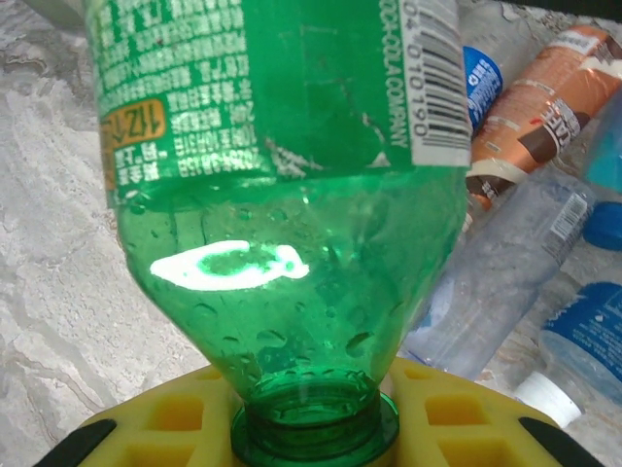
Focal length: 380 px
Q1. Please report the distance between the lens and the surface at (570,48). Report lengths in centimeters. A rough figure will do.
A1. 25 centimeters.

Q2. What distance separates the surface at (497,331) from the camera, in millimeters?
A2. 230 millimeters.

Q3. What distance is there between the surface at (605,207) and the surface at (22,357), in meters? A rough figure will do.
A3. 0.46 meters.

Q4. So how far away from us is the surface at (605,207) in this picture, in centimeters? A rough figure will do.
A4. 25 centimeters.

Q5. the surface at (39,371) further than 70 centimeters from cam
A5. Nope.

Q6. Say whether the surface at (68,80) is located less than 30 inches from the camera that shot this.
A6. Yep.

